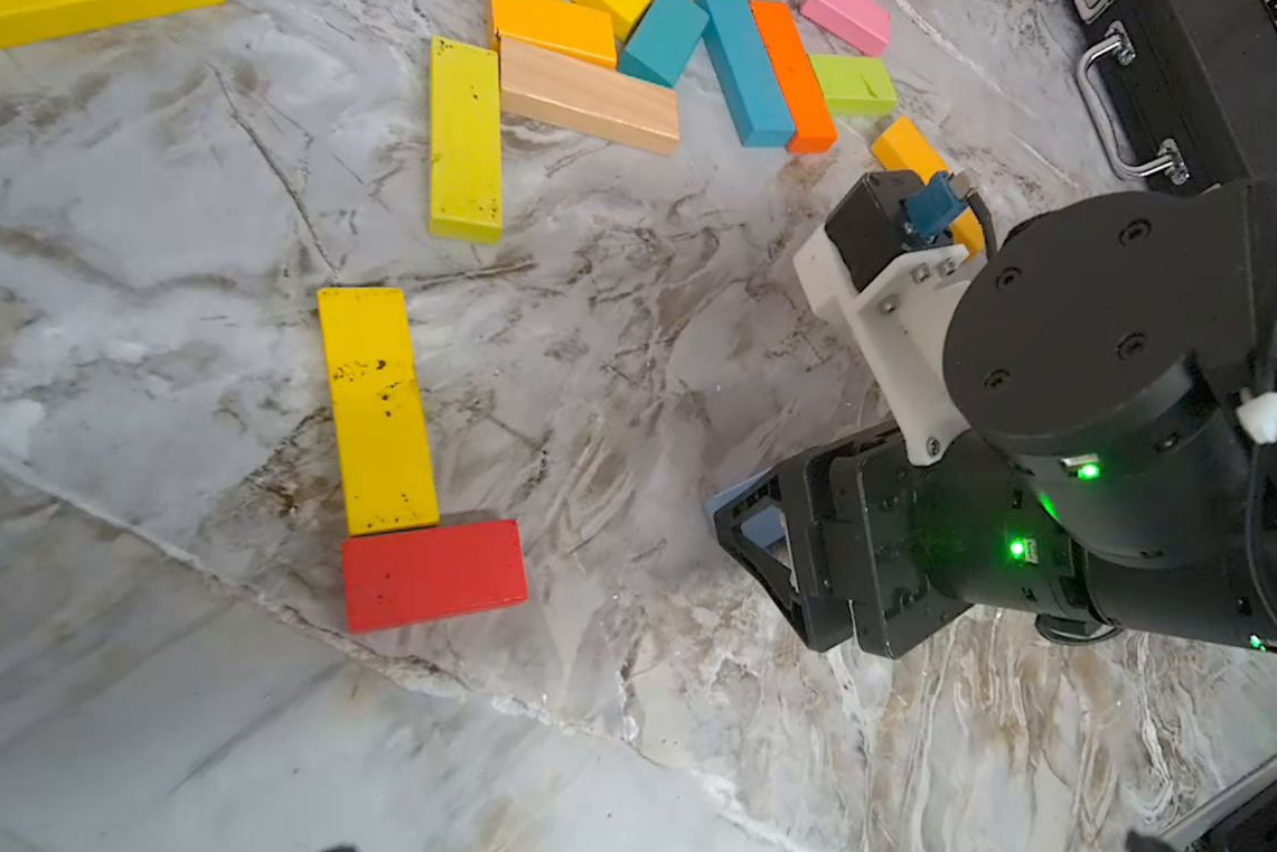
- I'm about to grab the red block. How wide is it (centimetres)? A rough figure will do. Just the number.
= 3
